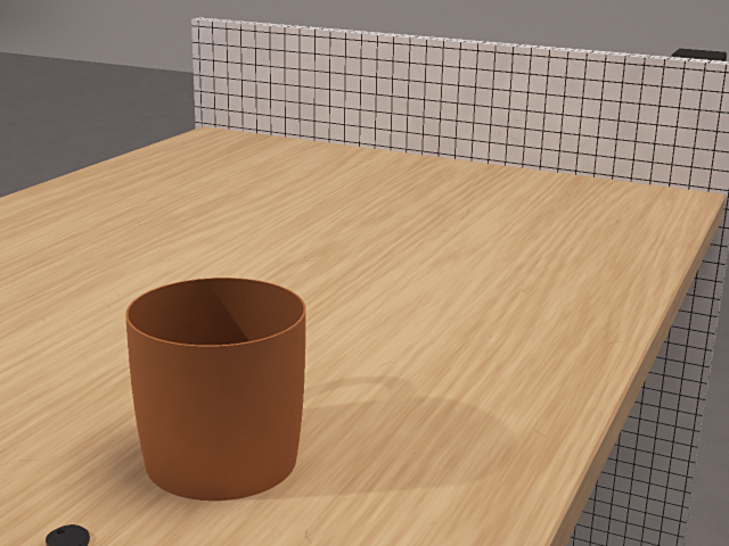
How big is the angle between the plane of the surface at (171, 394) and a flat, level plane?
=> 88 deg
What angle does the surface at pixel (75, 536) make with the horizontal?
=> 0 deg
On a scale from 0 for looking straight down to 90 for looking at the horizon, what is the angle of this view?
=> 69 deg
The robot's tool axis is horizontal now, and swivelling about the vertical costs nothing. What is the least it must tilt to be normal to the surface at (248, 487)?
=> 8 deg
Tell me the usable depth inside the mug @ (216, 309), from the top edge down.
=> 9.0 centimeters
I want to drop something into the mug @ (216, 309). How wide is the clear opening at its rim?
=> 9.3 centimeters
